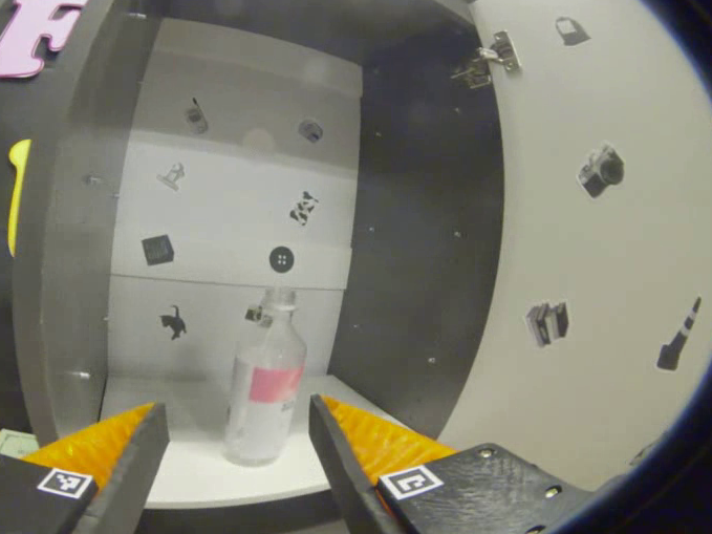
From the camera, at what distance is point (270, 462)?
0.930ft

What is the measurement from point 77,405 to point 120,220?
285mm

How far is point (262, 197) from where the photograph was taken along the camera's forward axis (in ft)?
1.477

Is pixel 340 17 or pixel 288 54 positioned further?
pixel 288 54

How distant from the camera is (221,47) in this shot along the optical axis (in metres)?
0.383

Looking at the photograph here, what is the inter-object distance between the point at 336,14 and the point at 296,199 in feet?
1.061

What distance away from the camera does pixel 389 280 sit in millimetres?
467

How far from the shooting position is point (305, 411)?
0.412 m

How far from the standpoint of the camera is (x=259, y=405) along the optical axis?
0.255 m

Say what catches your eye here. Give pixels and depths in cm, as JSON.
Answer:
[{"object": "bottle", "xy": [263, 384], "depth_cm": 25.1}]

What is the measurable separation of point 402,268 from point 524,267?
186 mm

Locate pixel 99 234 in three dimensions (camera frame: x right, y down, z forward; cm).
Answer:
(-22.0, -2.9, 22.6)

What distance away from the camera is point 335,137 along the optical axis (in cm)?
50.9

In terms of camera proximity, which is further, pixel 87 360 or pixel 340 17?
pixel 340 17

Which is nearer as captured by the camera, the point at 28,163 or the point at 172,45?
the point at 28,163

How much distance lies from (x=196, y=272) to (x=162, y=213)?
102 millimetres

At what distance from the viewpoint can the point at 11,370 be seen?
0.347 meters

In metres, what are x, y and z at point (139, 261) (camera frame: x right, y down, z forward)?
(-0.271, -0.003, 0.360)
